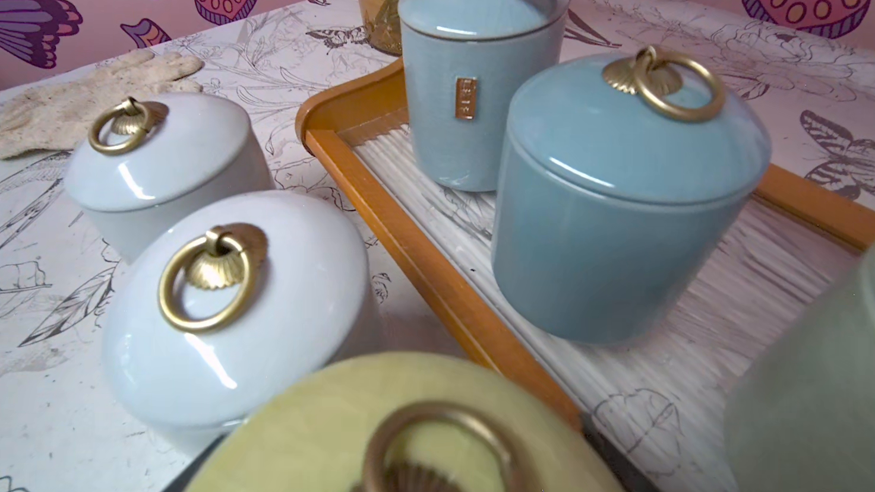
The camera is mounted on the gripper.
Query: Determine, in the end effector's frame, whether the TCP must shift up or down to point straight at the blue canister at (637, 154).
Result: up
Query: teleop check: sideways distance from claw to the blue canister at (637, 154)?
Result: right: 6.2 cm
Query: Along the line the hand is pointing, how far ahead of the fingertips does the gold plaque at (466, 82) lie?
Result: 12.7 cm
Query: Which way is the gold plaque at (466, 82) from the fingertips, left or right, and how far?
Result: right: 2.5 cm
